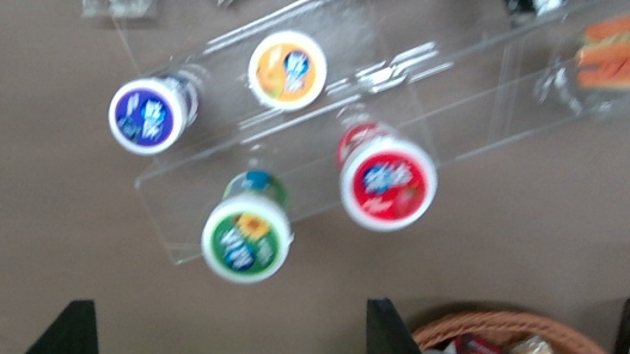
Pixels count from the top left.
In a swap of the green gum @ (249, 237) and the red-lidded canister @ (387, 184), is the red-lidded canister @ (387, 184)'s trip across the image toward the left or right? Return JSON.
Answer:
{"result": "left"}
Which has fewer pixel columns between it and the image's right edge: the red-lidded canister @ (387, 184) or the green gum @ (249, 237)? Return JSON.
Answer:
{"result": "the red-lidded canister"}
